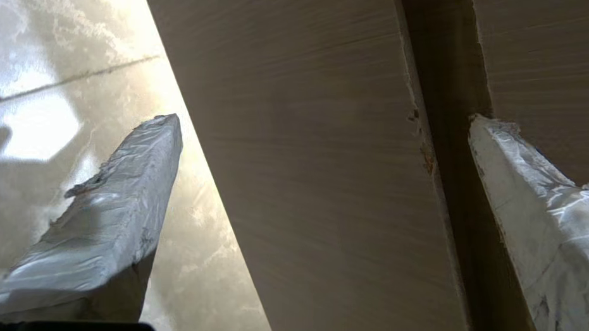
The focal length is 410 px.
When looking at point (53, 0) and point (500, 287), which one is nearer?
point (500, 287)

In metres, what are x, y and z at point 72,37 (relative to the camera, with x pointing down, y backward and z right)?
(-0.156, -0.484, -0.270)

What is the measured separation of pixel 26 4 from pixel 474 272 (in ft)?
1.736

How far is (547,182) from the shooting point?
9.3 centimetres

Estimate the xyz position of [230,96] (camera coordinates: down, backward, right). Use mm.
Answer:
(-50, -289, -46)

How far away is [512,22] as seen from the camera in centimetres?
13.6

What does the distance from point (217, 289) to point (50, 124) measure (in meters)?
0.324

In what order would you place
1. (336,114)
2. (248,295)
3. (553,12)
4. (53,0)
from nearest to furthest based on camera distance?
(553,12), (336,114), (53,0), (248,295)

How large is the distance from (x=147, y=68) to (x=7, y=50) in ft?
0.510

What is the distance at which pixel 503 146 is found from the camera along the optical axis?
10.7cm

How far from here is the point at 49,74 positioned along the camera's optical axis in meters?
0.473

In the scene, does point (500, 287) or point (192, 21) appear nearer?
point (500, 287)

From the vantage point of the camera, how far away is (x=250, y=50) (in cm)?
25.3

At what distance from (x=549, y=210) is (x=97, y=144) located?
52.1 centimetres

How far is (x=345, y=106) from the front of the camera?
0.712 feet

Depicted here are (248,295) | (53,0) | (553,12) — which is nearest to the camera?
(553,12)

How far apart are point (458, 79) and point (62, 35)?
481mm

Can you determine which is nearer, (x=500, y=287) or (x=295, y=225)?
(x=500, y=287)

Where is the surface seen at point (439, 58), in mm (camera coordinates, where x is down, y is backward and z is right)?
(-45, -170, 61)

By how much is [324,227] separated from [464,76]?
0.459 ft

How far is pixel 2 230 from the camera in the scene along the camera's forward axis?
457 mm

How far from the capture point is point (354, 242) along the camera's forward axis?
0.252 m

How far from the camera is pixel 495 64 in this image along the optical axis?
147 mm
